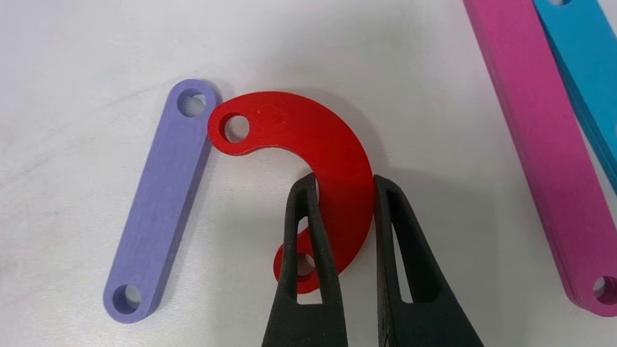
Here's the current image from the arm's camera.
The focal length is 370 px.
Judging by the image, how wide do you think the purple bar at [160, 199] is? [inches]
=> 0.8
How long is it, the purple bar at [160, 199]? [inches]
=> 3.5
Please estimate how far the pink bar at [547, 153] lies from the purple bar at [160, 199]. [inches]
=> 5.1
